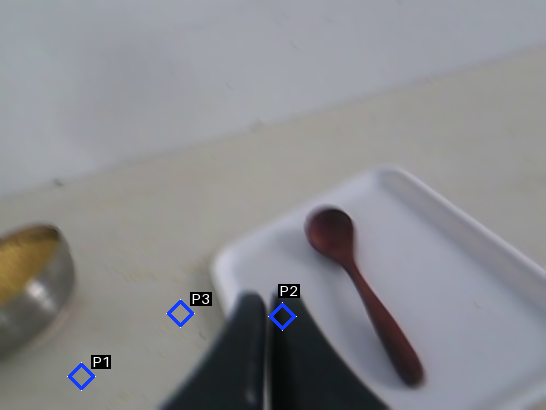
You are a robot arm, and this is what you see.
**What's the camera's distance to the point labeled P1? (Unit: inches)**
Roughly 17.6 inches

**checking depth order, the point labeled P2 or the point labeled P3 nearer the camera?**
The point labeled P2

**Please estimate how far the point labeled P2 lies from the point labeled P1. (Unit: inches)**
Roughly 15.6 inches

